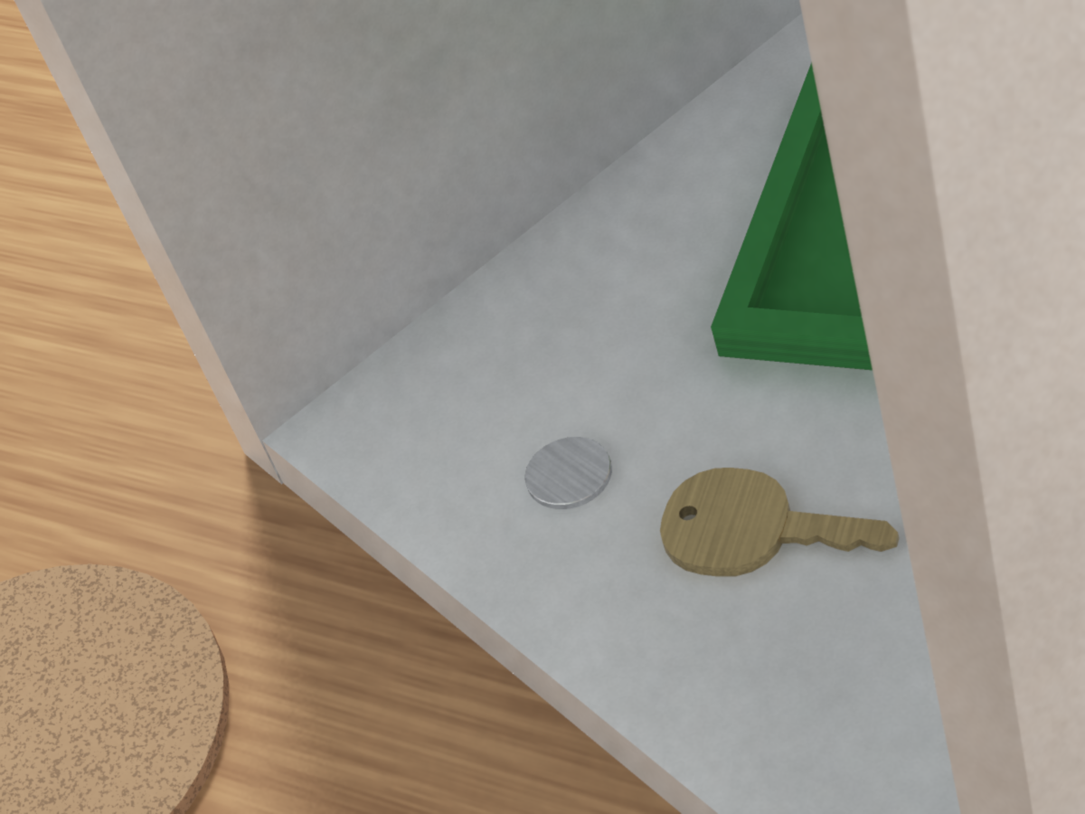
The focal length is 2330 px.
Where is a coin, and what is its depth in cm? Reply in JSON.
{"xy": [568, 472], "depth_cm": 51.9}
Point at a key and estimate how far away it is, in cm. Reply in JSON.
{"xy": [751, 524], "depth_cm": 49.5}
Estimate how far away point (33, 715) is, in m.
0.53
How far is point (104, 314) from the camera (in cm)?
62.0
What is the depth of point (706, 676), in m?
0.48
